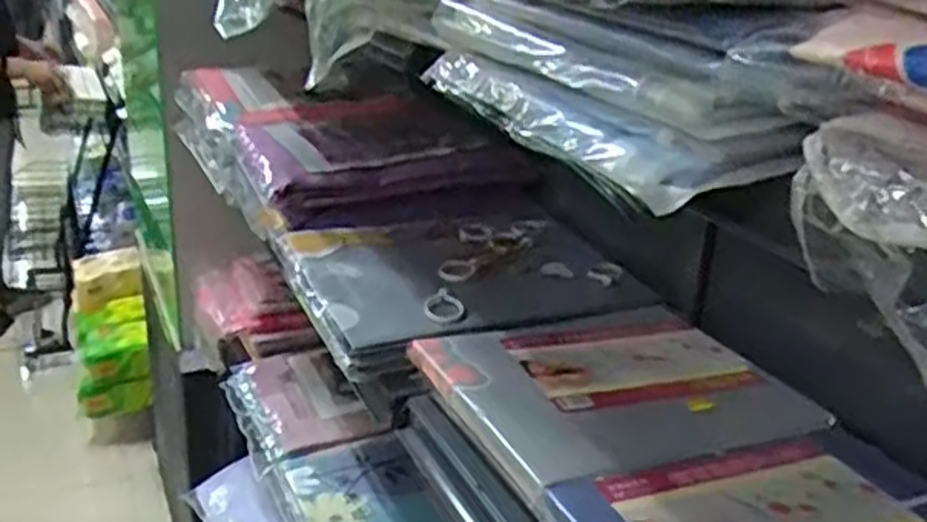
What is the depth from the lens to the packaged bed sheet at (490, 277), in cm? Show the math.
Edge pixels: (275, 242), (659, 301)
True span parallel to the image plane ≈ 43.8 cm
Span in pixels = sqrt((659 - 275)^2 + (301 - 242)^2) = 389 px
Focal length ≈ 880 px
Depth = focal length * true span / span in pixels = 880 * 43.8 / 389 = 99.1 cm
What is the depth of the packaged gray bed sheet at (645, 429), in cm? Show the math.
Edge pixels: (407, 349), (833, 421)
True span parallel to the image plane ≈ 38.0 cm
Span in pixels = sqrt((833 - 407)^2 + (421 - 349)^2) = 432 px
Depth = focal length * true span / span in pixels = 880 * 38.0 / 432 = 77.4 cm
